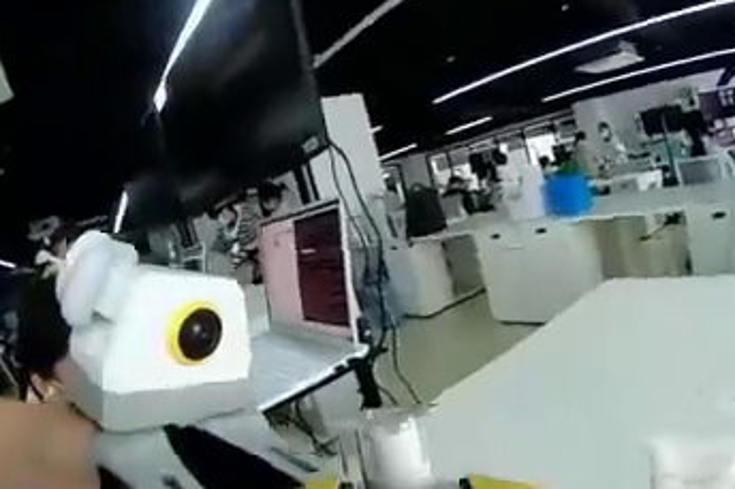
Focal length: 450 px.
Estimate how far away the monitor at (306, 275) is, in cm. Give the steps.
Actual size: about 21.9 cm
Edges: (299, 212), (313, 335)
Size in pixels = sqrt((313 - 299)^2 + (335 - 212)^2) = 124 px
Depth = focal length * actual size / size in pixels = 450 * 21.9 / 124 = 79.5 cm
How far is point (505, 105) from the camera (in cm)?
520.2
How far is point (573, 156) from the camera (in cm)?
484.5
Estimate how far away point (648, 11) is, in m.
3.377
